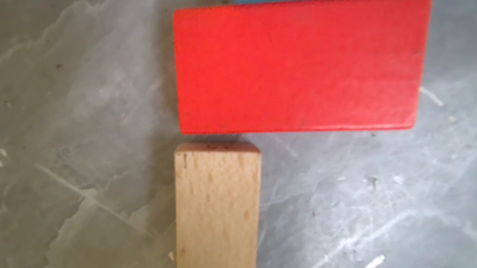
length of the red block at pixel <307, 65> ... 6.0 centimetres
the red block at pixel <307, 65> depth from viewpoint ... 6.3 centimetres
